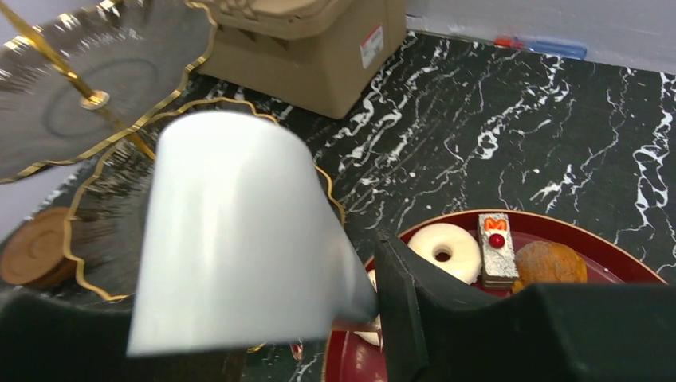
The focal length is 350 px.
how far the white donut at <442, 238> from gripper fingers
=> about 8.5 in
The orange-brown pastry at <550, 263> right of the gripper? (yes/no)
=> yes
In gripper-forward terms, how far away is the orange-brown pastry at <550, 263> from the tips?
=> about 2.5 in
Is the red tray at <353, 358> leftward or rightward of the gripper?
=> right
